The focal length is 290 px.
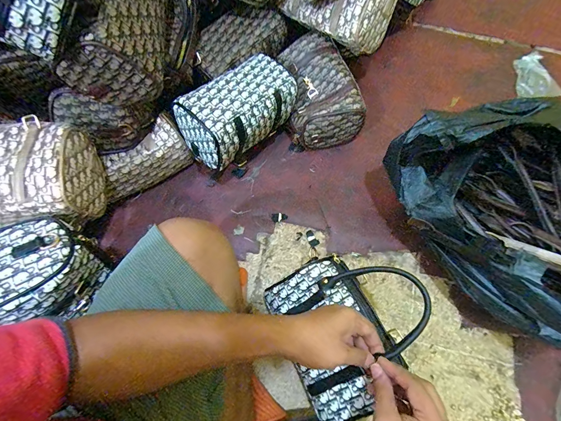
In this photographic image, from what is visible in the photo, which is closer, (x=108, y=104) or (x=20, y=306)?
(x=20, y=306)

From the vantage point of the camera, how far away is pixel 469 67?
79.0 centimetres

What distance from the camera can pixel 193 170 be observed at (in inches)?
26.35

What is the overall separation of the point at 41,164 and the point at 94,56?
0.175 metres

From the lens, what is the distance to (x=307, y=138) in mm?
642

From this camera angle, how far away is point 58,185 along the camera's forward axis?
42.7 cm

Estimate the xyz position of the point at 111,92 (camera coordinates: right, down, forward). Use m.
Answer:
(-0.276, -0.193, 0.478)

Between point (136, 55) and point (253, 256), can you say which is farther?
point (253, 256)

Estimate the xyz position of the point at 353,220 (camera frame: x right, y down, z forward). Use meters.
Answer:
(0.157, 0.020, 0.629)

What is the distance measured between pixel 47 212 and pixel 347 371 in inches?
19.23

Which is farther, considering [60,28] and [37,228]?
[37,228]

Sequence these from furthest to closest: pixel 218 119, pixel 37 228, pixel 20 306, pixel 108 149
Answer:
pixel 108 149 → pixel 218 119 → pixel 37 228 → pixel 20 306

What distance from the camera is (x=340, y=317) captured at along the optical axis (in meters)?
0.340

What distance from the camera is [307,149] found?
27.16 inches

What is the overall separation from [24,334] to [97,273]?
0.202 meters

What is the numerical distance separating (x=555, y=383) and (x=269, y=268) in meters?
0.567

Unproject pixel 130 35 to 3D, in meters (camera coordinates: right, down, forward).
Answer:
(-0.213, -0.248, 0.416)

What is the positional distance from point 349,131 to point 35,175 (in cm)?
56.2

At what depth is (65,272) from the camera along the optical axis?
38.2 cm

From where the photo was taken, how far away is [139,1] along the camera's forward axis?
44.1cm

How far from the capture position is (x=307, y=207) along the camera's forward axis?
2.112 ft

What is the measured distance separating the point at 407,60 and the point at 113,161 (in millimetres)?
771

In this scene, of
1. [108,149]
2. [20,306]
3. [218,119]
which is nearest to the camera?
[20,306]
